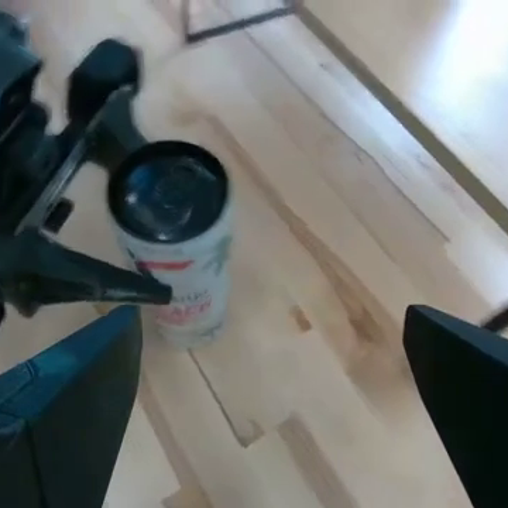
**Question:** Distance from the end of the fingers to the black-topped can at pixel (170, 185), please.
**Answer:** Roughly 4.9 inches

